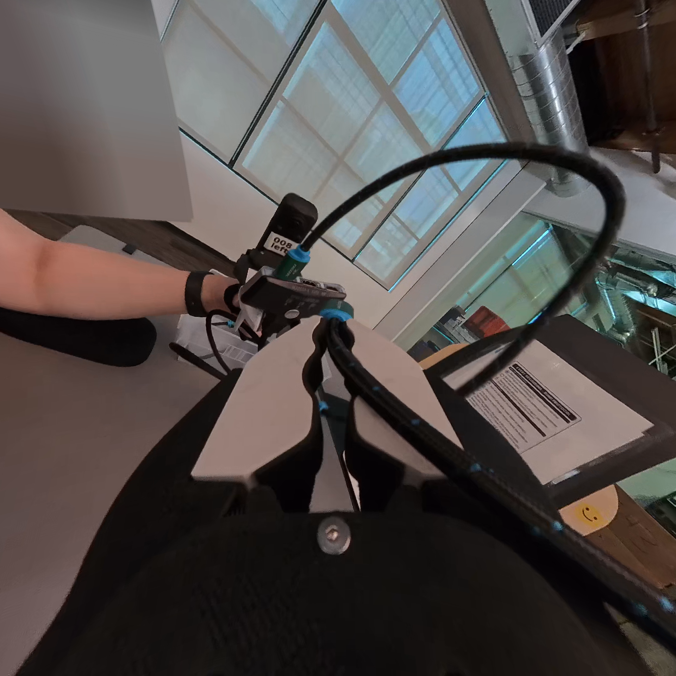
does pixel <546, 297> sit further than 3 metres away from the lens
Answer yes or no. Yes.
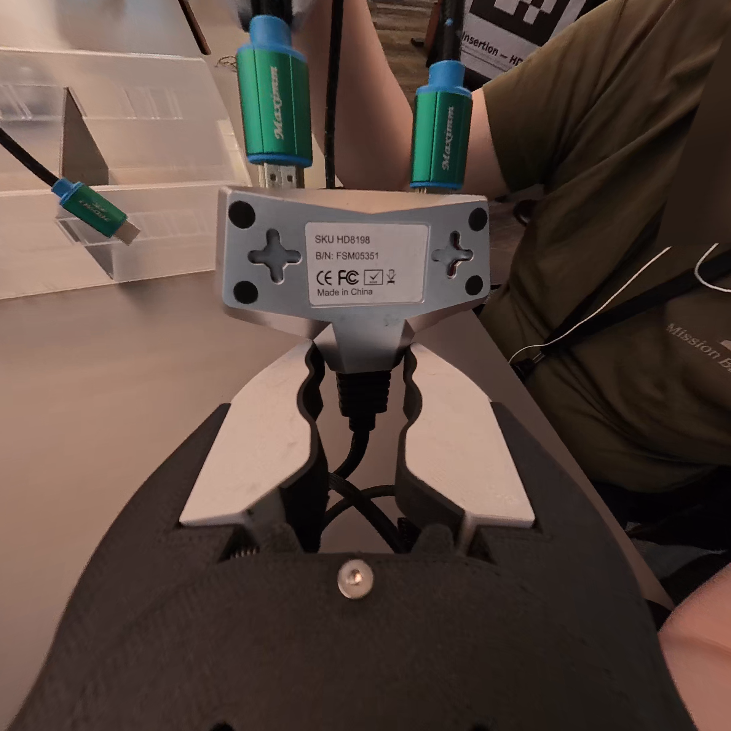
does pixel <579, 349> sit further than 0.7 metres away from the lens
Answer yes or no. No.
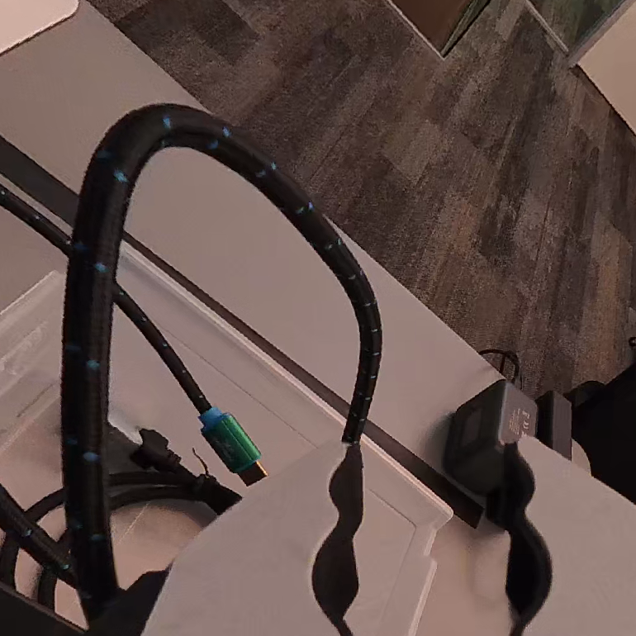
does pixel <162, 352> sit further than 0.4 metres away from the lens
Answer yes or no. No.
